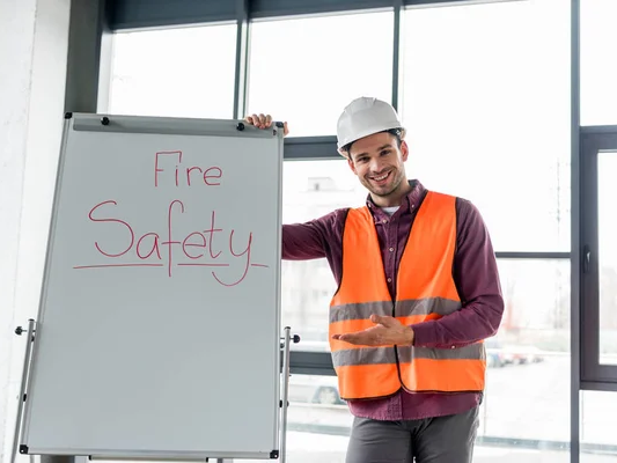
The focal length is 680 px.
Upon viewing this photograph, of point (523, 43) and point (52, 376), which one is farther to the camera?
point (523, 43)

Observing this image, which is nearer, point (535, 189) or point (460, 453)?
point (460, 453)

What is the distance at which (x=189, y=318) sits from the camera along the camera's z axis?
1784 millimetres

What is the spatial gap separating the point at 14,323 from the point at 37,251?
12.7 inches

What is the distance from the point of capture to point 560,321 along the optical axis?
265 cm

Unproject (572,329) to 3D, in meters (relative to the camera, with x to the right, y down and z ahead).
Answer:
(1.01, 0.38, 2.61)

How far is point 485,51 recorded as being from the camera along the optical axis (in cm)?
285

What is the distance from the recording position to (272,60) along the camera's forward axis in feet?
10.1

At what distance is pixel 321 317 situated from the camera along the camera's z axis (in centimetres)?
290

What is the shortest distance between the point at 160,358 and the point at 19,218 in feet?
4.49

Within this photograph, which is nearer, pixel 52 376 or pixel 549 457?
pixel 52 376

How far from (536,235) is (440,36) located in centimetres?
94

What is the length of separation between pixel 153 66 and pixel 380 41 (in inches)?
42.4

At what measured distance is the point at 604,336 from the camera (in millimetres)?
2636

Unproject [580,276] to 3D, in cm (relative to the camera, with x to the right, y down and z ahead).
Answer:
(106, 17, 265)

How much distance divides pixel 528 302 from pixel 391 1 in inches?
54.7

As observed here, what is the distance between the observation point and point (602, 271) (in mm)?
2664

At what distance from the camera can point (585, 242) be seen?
8.75 ft

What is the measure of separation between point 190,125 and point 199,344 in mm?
633

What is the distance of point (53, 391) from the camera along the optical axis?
5.60 feet

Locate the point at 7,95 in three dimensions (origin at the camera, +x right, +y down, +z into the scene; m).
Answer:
(-1.27, -0.57, 2.85)
